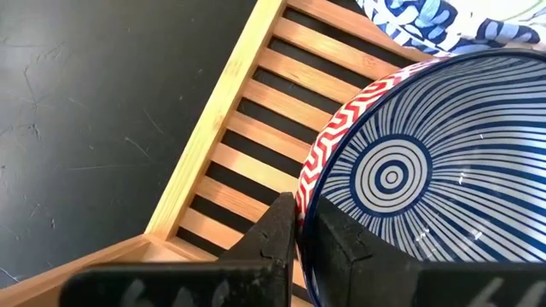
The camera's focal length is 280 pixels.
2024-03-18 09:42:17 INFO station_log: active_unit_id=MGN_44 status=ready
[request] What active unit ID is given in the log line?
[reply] The active unit ID in the log line is MGN_44.
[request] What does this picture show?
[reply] A black gripper is at the rim of a blue and white striped bowl, with other patterned dishware nearby, over a slatted wooden rack on a scratched black surface.
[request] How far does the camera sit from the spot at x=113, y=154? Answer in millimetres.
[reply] 200
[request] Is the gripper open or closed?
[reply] Nearly closed, on a bowl's rim
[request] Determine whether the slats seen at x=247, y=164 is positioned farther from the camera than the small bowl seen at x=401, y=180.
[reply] yes
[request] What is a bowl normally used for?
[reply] A bowl is normally used for holding or serving food.
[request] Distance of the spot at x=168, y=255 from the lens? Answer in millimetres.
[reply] 172
